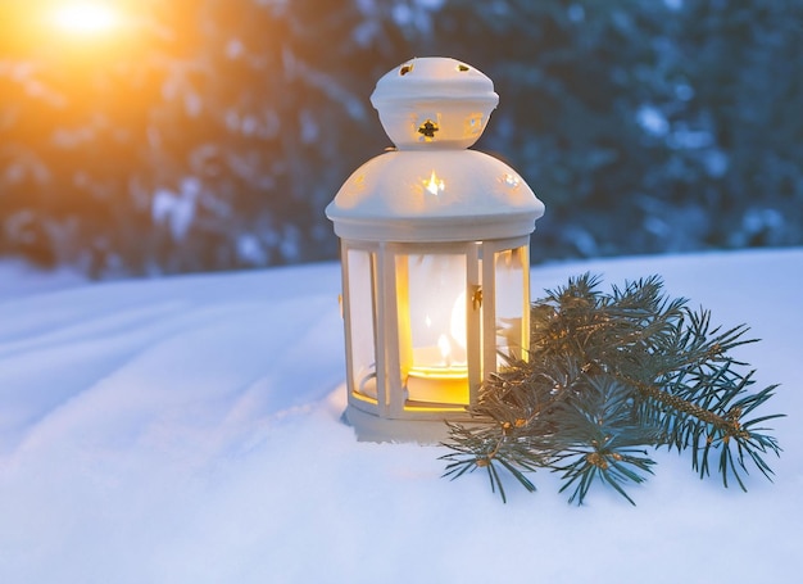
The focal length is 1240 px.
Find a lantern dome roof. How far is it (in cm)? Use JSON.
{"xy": [434, 199], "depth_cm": 66.8}
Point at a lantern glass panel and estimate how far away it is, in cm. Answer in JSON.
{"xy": [432, 327], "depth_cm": 72.9}
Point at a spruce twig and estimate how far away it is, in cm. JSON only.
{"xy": [616, 394], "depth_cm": 62.3}
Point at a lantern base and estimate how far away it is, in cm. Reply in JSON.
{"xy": [398, 428], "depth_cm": 69.8}
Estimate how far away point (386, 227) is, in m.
0.67
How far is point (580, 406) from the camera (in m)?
0.62
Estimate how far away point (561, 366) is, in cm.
65.4
